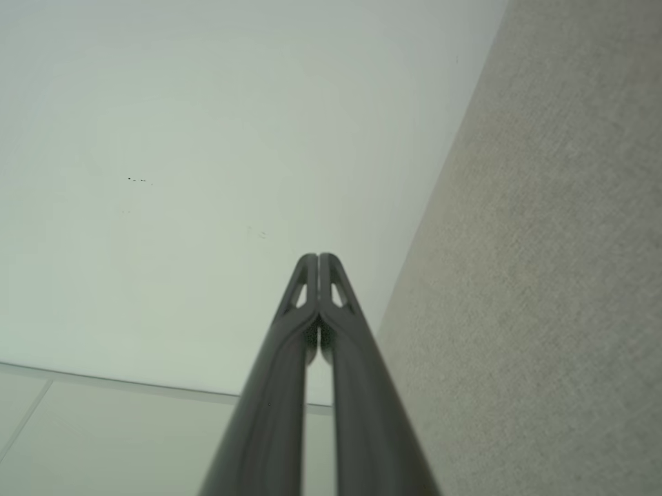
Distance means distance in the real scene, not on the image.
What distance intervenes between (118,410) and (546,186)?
3.334 feet

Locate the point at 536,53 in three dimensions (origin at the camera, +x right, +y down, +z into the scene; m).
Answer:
(0.151, -0.144, 0.247)

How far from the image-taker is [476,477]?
0.246 m

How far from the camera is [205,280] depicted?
79.7cm

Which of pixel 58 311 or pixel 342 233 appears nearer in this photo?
pixel 342 233

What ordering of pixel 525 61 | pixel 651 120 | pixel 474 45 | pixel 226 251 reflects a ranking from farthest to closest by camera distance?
pixel 226 251
pixel 474 45
pixel 525 61
pixel 651 120

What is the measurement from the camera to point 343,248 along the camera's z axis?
71.7 cm

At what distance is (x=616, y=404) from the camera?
154mm

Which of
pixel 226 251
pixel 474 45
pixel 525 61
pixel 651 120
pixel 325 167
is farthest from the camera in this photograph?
pixel 226 251

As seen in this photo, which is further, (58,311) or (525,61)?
(58,311)

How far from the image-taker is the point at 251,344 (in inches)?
36.29

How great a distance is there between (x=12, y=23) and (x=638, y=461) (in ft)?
2.811

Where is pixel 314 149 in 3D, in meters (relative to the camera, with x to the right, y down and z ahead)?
(-0.031, -0.177, 0.599)

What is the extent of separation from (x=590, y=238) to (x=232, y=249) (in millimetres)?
664

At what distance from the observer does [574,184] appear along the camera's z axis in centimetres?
19.4

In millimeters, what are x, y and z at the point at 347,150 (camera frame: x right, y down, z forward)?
(28, -174, 596)

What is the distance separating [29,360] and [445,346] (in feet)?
4.053

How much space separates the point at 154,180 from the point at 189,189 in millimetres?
72

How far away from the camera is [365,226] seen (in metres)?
0.689

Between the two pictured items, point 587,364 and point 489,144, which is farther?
point 489,144

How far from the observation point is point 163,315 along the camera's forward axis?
0.866m

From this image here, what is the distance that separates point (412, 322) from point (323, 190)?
324 millimetres

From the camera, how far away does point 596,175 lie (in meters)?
0.180
